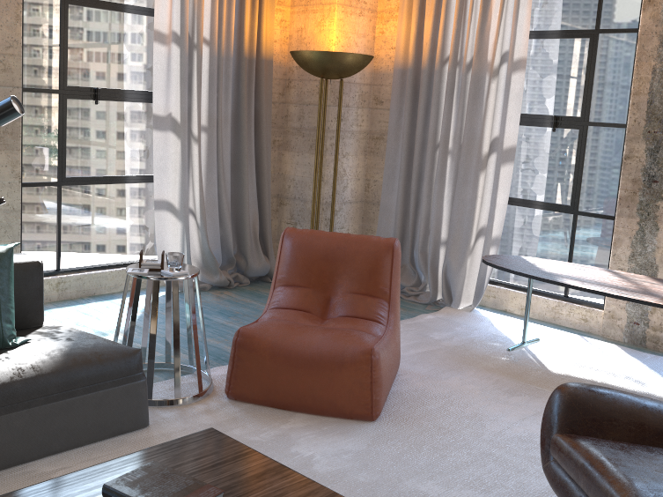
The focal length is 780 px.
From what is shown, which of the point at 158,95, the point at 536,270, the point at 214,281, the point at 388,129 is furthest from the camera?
the point at 388,129

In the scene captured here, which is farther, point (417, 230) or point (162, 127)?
point (417, 230)

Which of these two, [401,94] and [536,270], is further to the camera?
[401,94]

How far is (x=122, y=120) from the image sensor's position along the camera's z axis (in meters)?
5.56

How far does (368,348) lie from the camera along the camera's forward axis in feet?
12.0

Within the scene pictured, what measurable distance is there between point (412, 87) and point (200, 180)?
5.95 ft

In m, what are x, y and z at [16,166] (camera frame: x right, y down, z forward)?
(-2.04, -0.53, 4.95)

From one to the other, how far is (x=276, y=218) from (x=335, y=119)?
104 cm

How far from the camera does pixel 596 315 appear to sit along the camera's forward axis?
217 inches

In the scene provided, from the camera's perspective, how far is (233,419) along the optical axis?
11.8ft

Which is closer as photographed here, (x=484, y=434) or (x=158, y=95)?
(x=484, y=434)

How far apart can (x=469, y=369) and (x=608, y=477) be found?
218cm

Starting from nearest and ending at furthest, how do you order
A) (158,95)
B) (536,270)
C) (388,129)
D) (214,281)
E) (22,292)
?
(22,292) → (536,270) → (158,95) → (214,281) → (388,129)

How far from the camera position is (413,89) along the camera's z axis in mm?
6127

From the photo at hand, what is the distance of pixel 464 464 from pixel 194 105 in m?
3.42

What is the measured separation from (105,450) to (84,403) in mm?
212

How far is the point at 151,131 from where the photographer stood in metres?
5.76

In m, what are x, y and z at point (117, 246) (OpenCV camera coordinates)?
(-1.59, -0.02, 5.72)

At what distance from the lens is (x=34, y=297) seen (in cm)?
350

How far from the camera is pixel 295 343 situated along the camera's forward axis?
375cm

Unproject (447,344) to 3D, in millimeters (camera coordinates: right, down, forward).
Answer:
(727, 604, 4977)

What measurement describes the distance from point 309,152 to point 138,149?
57.9 inches

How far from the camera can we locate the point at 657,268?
5.20 meters
